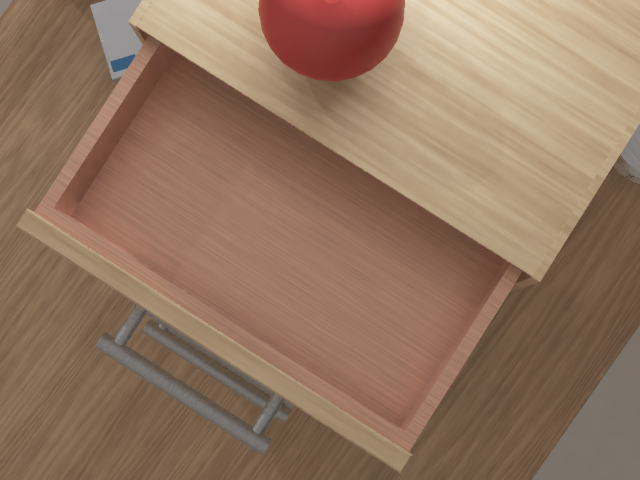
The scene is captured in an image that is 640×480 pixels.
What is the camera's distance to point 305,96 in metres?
0.898

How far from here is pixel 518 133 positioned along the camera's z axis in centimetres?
89.5

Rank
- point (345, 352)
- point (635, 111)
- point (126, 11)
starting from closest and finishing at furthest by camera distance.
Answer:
point (635, 111)
point (345, 352)
point (126, 11)

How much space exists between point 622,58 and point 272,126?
0.214 metres

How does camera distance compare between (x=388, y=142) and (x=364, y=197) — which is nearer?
(x=388, y=142)

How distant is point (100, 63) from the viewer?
132.1 centimetres

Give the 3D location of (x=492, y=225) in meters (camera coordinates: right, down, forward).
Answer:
(0.095, -0.008, 0.892)

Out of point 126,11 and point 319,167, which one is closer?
point 319,167

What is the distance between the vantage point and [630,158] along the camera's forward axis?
4.187 ft

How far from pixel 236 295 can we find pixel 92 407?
37.2 centimetres

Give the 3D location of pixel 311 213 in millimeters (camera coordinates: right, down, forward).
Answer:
(-5, -16, 973)

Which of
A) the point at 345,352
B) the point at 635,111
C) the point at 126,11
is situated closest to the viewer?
the point at 635,111

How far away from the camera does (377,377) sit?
96.6cm

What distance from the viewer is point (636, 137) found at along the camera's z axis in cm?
127.7

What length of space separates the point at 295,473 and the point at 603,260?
0.301 m

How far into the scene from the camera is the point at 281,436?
1.299 meters

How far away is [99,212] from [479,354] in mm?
433

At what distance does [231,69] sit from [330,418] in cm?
20.1

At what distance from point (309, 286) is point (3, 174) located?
435 millimetres

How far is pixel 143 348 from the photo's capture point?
1.305 meters

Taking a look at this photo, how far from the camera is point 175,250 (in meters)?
0.972

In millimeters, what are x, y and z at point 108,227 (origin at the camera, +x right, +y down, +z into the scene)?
(-127, -8, 973)
